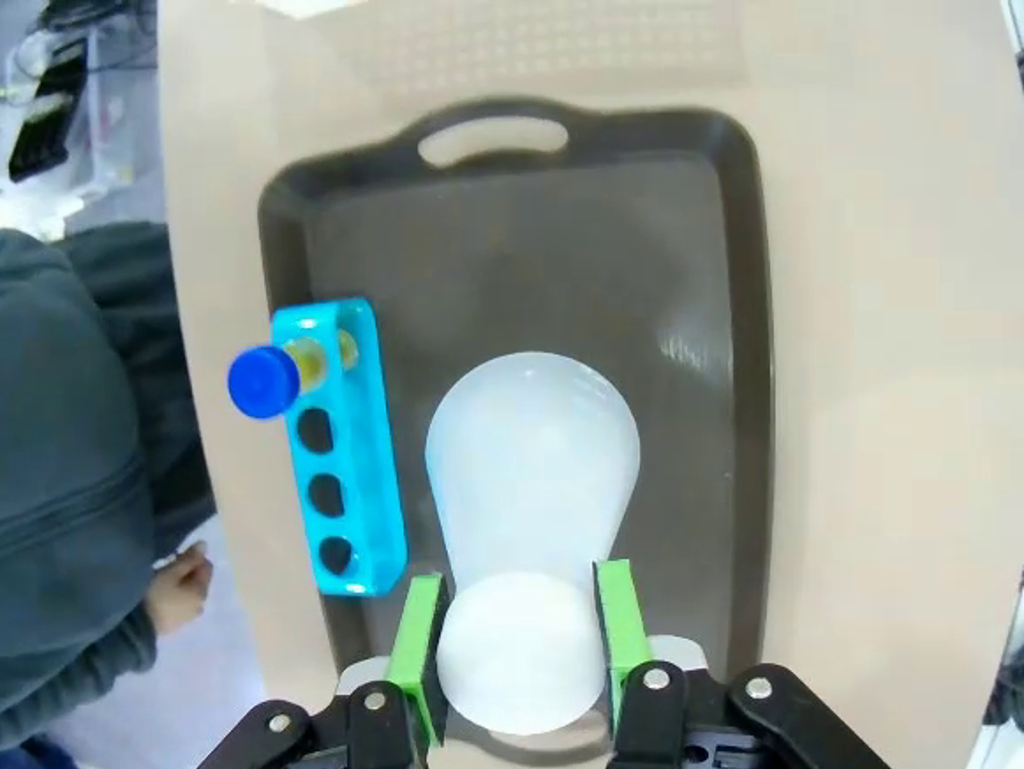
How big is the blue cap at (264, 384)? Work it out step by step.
Physical size ≈ 3.4 cm
Opposite edges: (264, 346), (264, 418)
Apparent size = 418 - 346 = 72 px
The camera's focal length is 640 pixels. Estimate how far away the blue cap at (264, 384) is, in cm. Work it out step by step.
Distance = focal length * physical size / apparent size = 640 * 3.4 / 72 = 30.2 cm
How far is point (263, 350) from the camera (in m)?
0.286
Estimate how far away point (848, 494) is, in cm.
35.0
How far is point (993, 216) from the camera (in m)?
0.284
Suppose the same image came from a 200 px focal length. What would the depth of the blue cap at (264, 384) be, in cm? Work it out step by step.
Distance = focal length * physical size / apparent size = 200 * 3.4 / 72 = 9.4 cm
